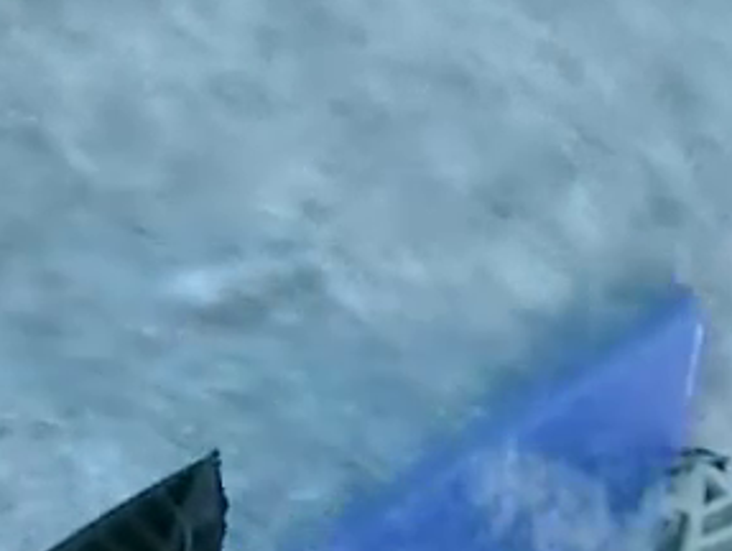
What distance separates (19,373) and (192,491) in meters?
0.031

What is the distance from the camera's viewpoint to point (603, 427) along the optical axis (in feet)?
0.394

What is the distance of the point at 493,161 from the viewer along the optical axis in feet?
0.419

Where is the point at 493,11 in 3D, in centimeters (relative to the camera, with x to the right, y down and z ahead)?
(1.3, -2.8, 12.4)

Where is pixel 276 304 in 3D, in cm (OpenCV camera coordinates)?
(-1.0, 0.3, 13.3)

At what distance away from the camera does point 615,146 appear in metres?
0.126

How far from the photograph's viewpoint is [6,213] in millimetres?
133

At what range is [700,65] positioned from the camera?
0.124 m

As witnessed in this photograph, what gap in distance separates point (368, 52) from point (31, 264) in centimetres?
4.6

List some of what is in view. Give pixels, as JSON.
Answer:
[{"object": "darker blue triangle", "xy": [506, 539]}]

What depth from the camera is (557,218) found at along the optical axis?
12.8cm

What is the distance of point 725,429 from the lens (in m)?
0.131

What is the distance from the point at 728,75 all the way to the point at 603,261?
0.023 meters

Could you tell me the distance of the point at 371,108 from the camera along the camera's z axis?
12.8 centimetres
